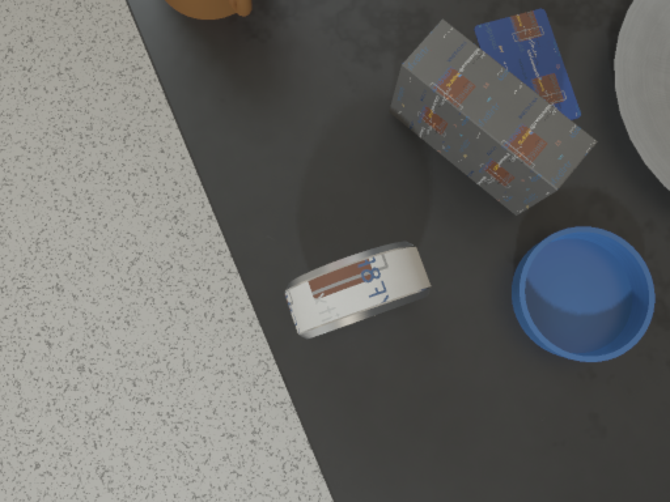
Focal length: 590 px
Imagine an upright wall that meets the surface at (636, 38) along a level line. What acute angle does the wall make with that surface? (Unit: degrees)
~75°
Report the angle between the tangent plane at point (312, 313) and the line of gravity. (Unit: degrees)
~44°
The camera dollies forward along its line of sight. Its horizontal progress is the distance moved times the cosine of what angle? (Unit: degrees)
~82°
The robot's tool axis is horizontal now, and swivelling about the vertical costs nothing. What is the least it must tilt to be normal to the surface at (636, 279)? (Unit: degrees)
~4°
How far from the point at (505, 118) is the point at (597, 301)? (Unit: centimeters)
~14.9 cm
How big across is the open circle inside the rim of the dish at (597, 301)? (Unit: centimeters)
~8.1 cm
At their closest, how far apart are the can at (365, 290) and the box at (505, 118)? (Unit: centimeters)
~7.1 cm
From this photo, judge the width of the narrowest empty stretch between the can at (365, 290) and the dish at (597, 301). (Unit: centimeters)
~6.3 cm
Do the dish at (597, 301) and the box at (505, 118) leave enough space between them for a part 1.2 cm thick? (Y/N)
Y
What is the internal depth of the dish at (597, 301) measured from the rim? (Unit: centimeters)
~1.9 cm
